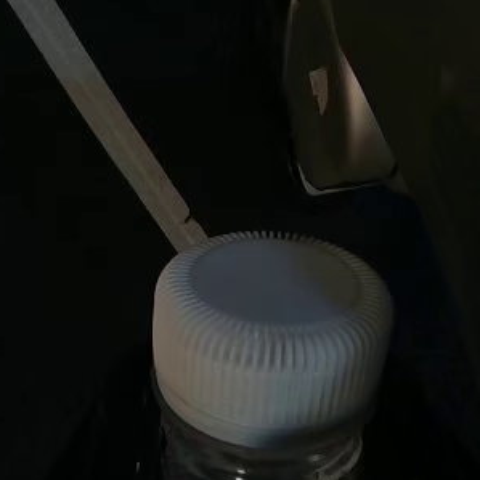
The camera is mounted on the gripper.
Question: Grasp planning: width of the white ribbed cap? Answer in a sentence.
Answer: It measures about 1.0 inches.

